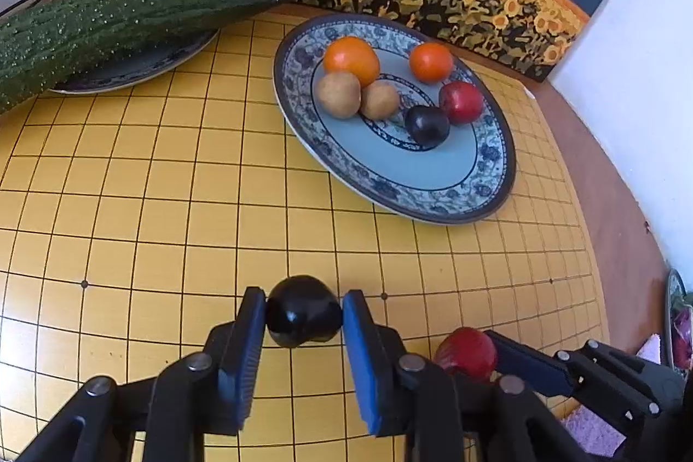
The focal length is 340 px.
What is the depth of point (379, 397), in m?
0.070
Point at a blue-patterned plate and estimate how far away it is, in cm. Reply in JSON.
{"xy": [452, 182], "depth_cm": 19.0}
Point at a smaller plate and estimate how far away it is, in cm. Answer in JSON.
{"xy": [127, 71], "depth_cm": 17.3}
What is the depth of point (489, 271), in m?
0.178
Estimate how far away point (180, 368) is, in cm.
7.4
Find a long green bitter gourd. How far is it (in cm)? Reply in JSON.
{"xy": [45, 44], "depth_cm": 11.8}
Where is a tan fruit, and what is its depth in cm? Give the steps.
Position in the image: (337, 91)
Opposite edges: (315, 95), (361, 95)
Apparent size = 361 - 315 = 46 px
True size ≈ 2.5 cm
Distance from the camera = focal length · true size / apparent size = 340 · 2.5 / 46 = 18.5 cm
